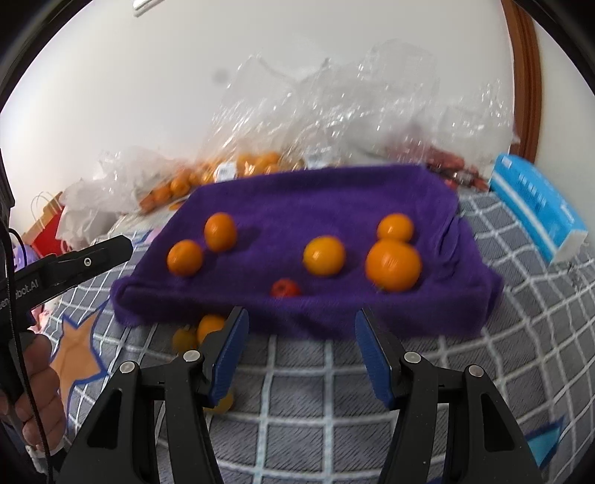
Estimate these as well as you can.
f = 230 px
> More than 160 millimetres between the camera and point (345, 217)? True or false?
True.
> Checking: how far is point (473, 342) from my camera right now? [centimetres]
12.6
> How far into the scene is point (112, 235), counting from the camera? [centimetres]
34.1
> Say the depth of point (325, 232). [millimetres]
239
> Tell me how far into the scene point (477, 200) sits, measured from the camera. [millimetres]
231
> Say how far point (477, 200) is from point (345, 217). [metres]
0.186
